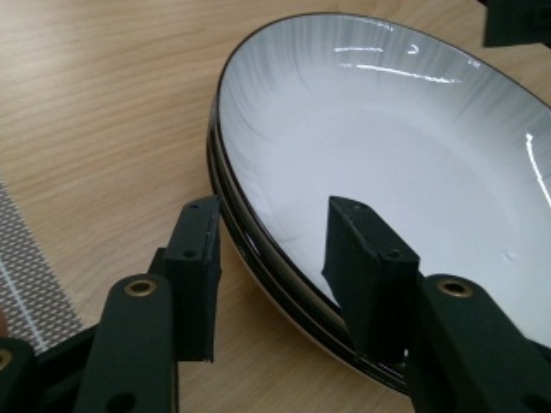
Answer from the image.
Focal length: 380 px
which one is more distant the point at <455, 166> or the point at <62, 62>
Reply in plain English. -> From the camera's viewpoint, the farther of the point at <455, 166> and the point at <62, 62> is the point at <455, 166>.
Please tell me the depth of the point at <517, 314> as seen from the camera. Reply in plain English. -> In this image, the depth of the point at <517, 314> is roughly 16.0 centimetres.
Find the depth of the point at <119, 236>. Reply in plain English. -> The z-distance from the camera to the point at <119, 236> is 13.7 centimetres.
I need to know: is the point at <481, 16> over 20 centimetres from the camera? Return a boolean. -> True
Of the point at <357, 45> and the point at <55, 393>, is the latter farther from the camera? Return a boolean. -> False
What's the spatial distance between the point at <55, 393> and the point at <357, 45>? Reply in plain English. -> The direct distance between the point at <55, 393> and the point at <357, 45> works out to 19.3 centimetres.
